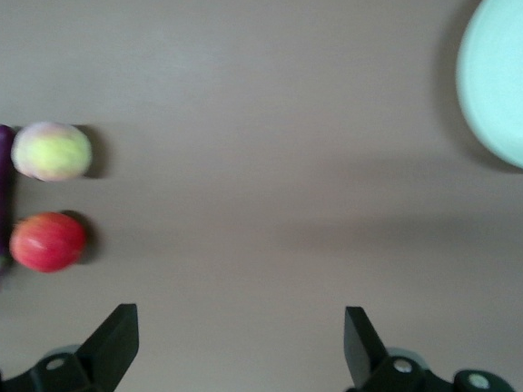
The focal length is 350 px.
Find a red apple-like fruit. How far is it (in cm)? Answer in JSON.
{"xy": [48, 240], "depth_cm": 42.5}
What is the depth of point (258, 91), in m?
0.415
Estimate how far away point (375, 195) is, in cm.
42.6
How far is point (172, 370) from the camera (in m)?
0.528
